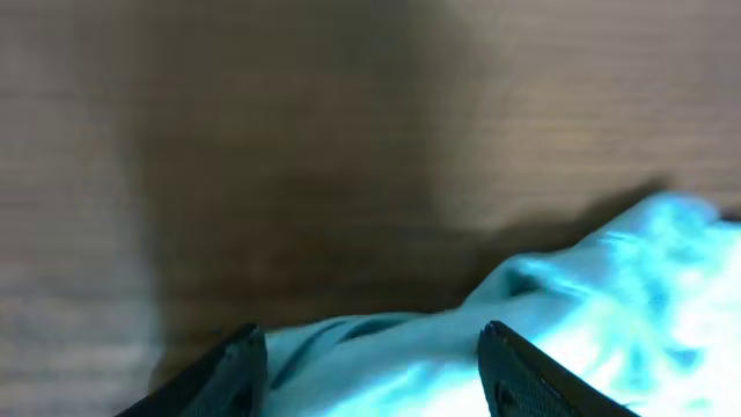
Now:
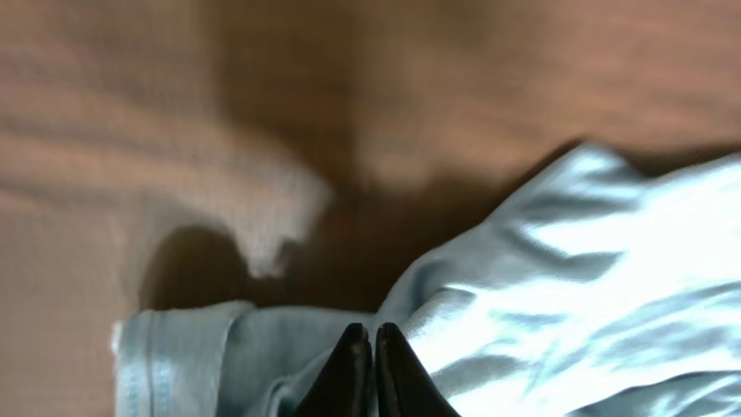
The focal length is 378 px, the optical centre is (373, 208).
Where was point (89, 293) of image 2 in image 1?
out of view
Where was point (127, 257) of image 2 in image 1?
out of view
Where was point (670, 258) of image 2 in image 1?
out of view
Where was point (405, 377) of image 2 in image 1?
on the gripper
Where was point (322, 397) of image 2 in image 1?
on the gripper
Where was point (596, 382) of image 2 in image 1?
out of view
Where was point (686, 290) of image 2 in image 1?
out of view
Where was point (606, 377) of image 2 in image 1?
out of view
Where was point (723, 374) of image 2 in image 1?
out of view
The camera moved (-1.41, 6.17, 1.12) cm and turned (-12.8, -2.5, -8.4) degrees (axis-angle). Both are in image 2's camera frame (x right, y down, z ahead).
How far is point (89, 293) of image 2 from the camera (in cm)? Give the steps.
Same point in image 1: out of view, so can't triangulate
Estimated depth ≈ 12.3 cm
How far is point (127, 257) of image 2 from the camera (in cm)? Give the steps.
Same point in image 1: out of view, so can't triangulate
Estimated depth ≈ 12.1 cm
